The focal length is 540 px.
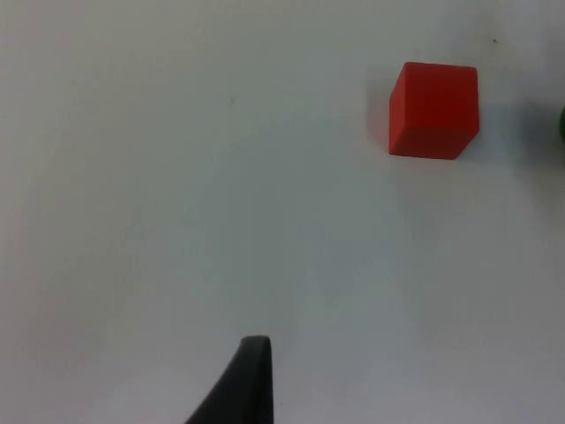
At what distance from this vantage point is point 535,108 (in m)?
0.410

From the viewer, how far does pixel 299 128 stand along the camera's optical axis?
1.302ft

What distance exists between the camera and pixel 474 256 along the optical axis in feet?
1.221

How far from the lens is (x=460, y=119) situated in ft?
1.146

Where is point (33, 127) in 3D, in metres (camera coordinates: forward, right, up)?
(0.388, -0.179, 0.067)

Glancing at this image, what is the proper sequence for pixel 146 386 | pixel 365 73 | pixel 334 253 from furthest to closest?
pixel 365 73
pixel 334 253
pixel 146 386

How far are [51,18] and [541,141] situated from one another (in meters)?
0.379

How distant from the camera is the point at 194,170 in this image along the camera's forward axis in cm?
38.3

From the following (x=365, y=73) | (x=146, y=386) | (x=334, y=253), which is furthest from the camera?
(x=365, y=73)

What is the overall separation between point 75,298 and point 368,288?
7.54 inches

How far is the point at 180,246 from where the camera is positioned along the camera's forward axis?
0.366 meters

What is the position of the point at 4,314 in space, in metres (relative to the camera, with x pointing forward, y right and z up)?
(0.348, -0.179, -0.059)

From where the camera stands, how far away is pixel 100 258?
36.1 centimetres

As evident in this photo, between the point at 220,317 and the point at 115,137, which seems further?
the point at 115,137

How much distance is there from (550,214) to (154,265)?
276mm

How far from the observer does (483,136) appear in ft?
1.314

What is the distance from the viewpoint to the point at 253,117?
398 millimetres

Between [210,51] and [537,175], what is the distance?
0.844 feet

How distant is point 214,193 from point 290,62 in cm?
12.0

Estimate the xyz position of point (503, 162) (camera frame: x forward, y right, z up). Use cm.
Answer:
(39.5, 15.7, 4.3)

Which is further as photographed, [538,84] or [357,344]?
[538,84]

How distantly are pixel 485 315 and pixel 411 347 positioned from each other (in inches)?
2.14

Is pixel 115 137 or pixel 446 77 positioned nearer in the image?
pixel 446 77
